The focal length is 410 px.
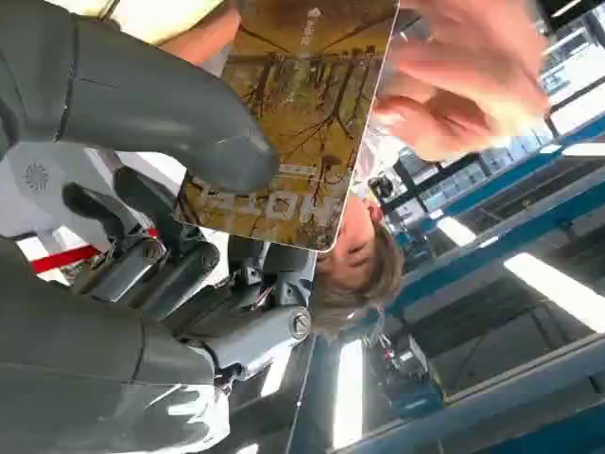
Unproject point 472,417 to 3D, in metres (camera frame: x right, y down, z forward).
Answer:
(0.967, 1.093, 2.395)

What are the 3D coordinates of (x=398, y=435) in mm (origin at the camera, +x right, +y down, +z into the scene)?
(572, 1253, 2481)

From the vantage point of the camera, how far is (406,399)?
7.452 feet

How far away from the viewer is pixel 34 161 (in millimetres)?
1343

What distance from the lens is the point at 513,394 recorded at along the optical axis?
233.7 centimetres

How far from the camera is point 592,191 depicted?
3.54 meters

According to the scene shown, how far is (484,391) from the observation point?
237.0 cm

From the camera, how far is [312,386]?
3379 mm

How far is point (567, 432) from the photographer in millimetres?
2115

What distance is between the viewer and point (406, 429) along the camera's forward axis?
8.089 feet

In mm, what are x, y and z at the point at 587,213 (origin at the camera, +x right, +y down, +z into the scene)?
(2382, -114, 3590)

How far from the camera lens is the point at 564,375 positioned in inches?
89.87

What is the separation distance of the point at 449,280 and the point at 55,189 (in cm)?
324.9
